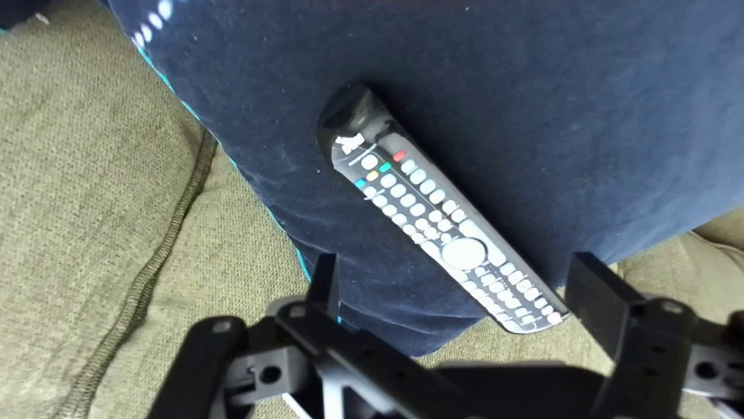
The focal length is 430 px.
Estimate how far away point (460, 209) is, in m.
0.242
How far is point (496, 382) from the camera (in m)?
0.090
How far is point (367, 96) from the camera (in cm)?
22.0
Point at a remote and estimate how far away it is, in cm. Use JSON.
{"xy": [370, 152], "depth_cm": 22.4}
